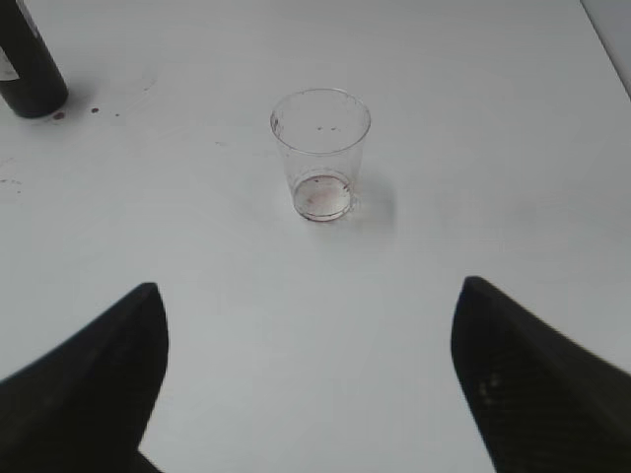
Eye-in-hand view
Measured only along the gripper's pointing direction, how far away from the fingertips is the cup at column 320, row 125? 29.2cm.
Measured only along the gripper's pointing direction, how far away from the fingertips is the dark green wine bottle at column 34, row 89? 37.2cm.
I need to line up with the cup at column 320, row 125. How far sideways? 1.2cm right.
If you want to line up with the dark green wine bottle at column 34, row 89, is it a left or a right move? Left.
